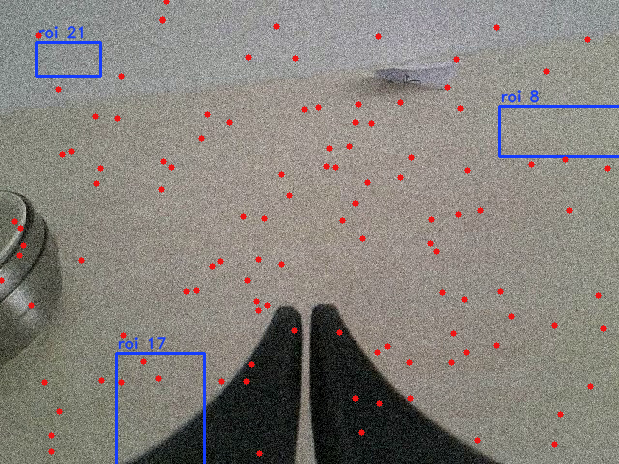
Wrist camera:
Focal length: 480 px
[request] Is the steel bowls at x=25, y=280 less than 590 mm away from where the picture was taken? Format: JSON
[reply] {"result": true}
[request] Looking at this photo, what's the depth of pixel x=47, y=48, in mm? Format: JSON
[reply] {"result_mm": 629}
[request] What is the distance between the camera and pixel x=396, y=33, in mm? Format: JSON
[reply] {"result_mm": 624}
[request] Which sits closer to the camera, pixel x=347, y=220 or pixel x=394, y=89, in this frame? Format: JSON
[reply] {"result": "pixel x=347, y=220"}
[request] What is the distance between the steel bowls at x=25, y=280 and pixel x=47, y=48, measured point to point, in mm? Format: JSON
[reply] {"result_mm": 439}
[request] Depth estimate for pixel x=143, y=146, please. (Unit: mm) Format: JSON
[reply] {"result_mm": 558}
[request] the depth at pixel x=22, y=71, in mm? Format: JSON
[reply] {"result_mm": 649}
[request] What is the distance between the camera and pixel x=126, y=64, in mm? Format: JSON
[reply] {"result_mm": 645}
